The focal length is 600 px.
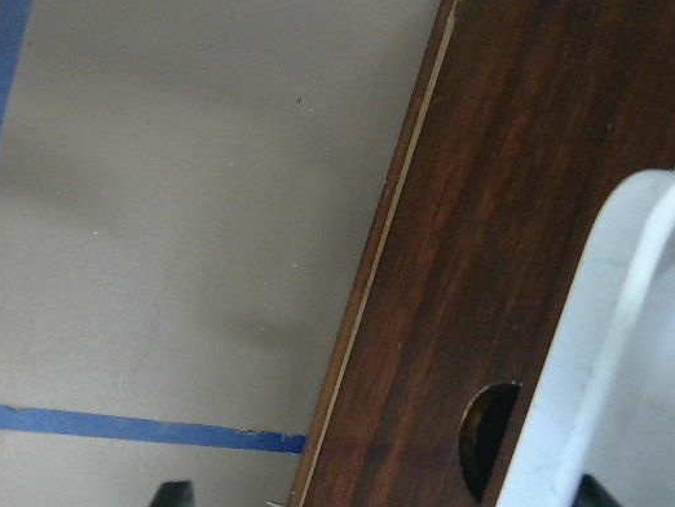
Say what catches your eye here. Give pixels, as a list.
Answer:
- handle [636,349]

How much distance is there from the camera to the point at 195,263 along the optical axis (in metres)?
0.249

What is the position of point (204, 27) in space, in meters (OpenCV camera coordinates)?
(-0.051, -0.087, 0.233)

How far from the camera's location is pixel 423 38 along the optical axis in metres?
0.276

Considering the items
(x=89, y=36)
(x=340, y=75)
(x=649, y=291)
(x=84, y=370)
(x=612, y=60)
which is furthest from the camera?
(x=340, y=75)

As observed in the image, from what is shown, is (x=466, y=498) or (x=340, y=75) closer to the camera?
(x=466, y=498)

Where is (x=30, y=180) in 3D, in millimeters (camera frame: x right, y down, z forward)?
(-111, -26, 216)

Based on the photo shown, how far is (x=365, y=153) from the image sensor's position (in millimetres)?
274

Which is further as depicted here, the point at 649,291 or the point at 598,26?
the point at 598,26

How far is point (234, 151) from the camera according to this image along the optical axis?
0.247 metres

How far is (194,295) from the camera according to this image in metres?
0.252

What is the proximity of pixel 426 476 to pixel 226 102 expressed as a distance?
0.534ft

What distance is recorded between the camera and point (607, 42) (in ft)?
0.612

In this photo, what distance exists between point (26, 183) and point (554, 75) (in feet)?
0.620

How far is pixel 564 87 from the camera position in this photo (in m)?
0.198

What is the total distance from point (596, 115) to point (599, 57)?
0.065 feet

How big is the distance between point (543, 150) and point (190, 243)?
141 mm

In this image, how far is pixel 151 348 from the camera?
0.248 m
